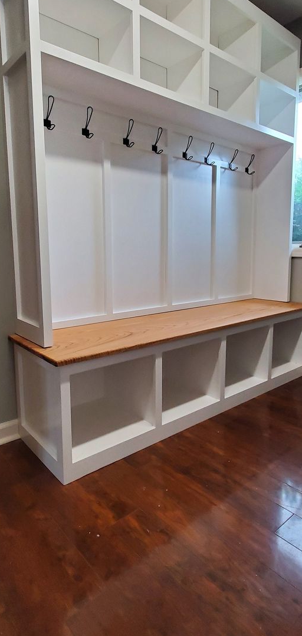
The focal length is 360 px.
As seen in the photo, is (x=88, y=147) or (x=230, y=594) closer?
(x=230, y=594)

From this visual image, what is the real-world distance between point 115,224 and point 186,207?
0.55 m

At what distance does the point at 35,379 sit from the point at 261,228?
6.47 ft

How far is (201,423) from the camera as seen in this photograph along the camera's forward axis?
1944 mm

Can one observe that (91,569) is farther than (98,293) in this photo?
No

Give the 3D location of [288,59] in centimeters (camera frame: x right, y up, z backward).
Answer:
(95, 179, -235)

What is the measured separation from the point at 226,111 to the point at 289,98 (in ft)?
1.85

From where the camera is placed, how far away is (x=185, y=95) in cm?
187

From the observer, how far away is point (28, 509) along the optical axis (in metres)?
1.33

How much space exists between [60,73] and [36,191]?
1.77 ft

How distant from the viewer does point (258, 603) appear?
38.3 inches

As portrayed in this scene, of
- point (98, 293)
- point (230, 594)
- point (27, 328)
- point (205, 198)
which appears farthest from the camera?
point (205, 198)

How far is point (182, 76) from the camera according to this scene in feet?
6.25

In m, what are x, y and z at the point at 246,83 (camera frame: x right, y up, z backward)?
(0.58, 1.43, -2.10)

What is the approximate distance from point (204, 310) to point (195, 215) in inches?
24.4

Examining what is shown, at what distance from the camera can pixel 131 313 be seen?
2.05 meters

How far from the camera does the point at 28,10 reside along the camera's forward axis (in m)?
1.21

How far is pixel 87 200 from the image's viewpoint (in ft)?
5.85

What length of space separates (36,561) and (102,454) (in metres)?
0.48

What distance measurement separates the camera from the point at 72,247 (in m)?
1.77

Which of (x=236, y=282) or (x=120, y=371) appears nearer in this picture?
(x=120, y=371)

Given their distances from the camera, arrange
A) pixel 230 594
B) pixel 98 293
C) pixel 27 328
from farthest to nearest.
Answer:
pixel 98 293 > pixel 27 328 > pixel 230 594

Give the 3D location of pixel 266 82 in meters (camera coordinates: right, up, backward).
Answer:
(0.72, 1.48, -2.15)
